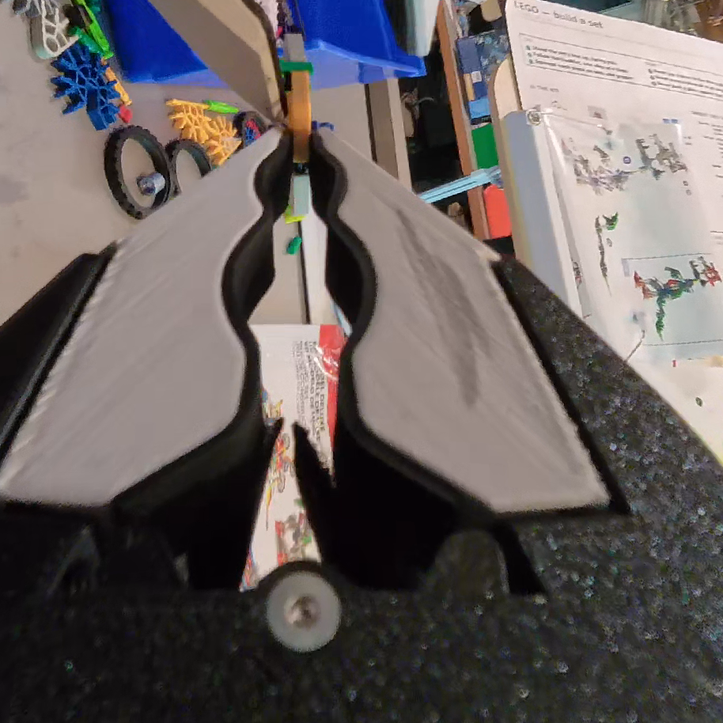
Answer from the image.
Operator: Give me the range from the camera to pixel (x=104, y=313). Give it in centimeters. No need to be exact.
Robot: 8 cm or so.
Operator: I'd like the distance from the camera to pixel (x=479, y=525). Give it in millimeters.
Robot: It's about 70 mm away.
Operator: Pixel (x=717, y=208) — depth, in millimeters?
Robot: 537 mm.
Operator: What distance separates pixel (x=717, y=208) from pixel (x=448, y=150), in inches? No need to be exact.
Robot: It comes to 65 in.
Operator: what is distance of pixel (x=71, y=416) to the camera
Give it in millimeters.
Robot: Roughly 72 mm from the viewpoint.
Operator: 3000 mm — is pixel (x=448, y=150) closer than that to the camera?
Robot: yep
